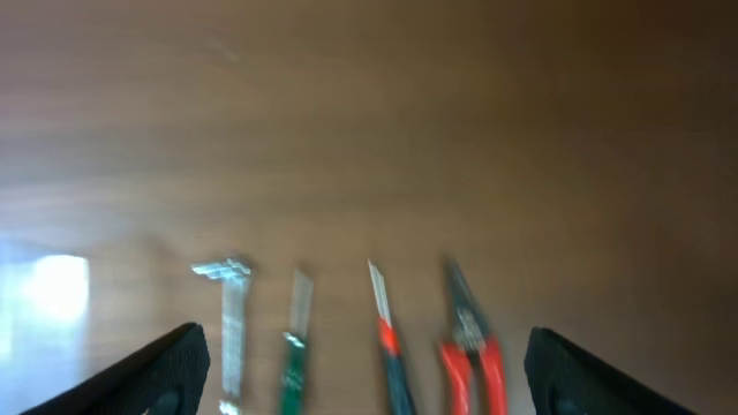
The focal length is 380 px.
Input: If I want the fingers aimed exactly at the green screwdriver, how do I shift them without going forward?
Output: Left: 6.2 centimeters, down: 19.1 centimeters.
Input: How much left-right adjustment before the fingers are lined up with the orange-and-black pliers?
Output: Right: 9.2 centimeters.
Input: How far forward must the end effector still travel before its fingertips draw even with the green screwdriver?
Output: Roughly 15.6 centimeters.
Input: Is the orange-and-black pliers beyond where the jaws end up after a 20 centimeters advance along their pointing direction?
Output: No.
